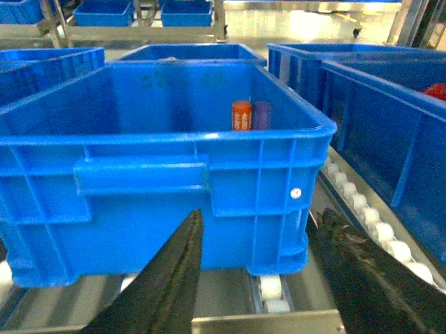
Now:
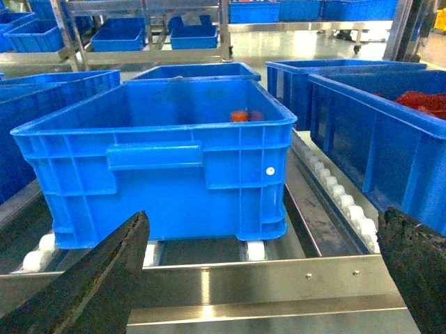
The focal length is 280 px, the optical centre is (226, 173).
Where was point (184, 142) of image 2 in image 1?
[184, 158]
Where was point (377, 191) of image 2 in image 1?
[408, 205]
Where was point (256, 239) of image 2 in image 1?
[272, 274]
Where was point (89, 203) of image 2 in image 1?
[54, 233]
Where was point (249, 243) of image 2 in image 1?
[263, 278]
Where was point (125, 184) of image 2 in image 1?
[102, 210]
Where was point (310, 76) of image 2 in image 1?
[324, 63]
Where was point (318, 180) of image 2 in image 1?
[333, 186]
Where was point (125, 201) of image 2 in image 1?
[104, 230]
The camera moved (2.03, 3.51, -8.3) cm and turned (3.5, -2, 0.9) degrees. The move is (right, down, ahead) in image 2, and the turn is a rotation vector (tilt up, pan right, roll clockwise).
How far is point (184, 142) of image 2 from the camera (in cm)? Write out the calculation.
In image 1: (184, 158)
Lens distortion: small
With the camera's turn undone = (184, 158) rotated by (-3.5, 2, -0.9) degrees = (194, 176)
Disparity in y = 176 − 142 = 34 px
Pixels from centre = 176 − 173 = 3 px
Depth = (focal length × move down − pixels from centre × move ahead) / disparity = (280 × 3.51 − 3 × (-8.3)) / 34 = (982.8 − (-24.9)) / 34 = 1007.7 / 34 = 29.6 cm
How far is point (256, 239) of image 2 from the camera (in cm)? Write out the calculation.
In image 1: (272, 274)
Lens distortion: small
With the camera's turn undone = (272, 274) rotated by (-3.5, 2, -0.9) degrees = (285, 294)
Disparity in y = 294 − 239 = 55 px
Pixels from centre = 294 − 173 = 121 px
Depth = (focal length × move down − pixels from centre × move ahead) / disparity = (280 × 3.51 − 121 × (-8.3)) / 55 = (982.8 − (-1004.3)) / 55 = 1987.1 / 55 = 36.1 cm
